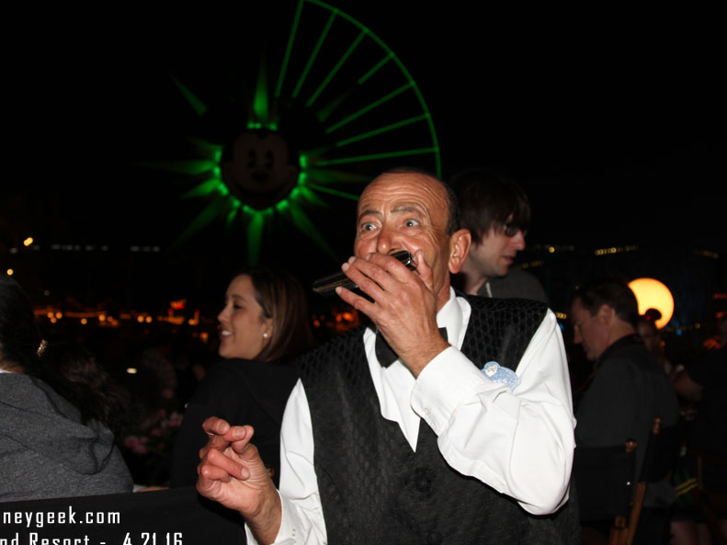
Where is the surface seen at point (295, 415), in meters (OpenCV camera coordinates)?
(-0.16, 0.33, 1.68)

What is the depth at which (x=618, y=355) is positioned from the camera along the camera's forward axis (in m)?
3.04

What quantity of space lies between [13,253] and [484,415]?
7913 millimetres

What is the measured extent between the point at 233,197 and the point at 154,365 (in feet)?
11.8

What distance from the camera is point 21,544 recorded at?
143 centimetres

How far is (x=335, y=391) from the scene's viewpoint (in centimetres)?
163

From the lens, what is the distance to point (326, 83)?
9.24m

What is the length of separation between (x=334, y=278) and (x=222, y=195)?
8.05m

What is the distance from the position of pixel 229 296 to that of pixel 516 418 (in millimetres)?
2151

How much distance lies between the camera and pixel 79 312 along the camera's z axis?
9941mm

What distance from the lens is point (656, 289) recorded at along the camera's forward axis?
6.36 metres

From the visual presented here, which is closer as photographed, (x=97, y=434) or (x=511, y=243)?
(x=97, y=434)

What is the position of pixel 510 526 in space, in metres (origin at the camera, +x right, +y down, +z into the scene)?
(0.30, 0.51, 1.46)

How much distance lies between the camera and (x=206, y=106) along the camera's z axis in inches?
356

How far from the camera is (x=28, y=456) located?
6.19 ft

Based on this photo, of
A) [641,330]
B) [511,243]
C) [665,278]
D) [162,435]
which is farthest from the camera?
[665,278]

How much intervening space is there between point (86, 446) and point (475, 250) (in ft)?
5.09

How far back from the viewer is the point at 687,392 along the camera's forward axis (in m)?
4.49

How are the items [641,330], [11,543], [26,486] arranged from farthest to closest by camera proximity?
1. [641,330]
2. [26,486]
3. [11,543]

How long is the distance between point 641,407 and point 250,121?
7.24 m

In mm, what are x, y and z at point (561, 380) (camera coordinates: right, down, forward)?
(399, 218, 1456)

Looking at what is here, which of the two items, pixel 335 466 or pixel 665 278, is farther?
pixel 665 278

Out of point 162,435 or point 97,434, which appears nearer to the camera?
point 97,434
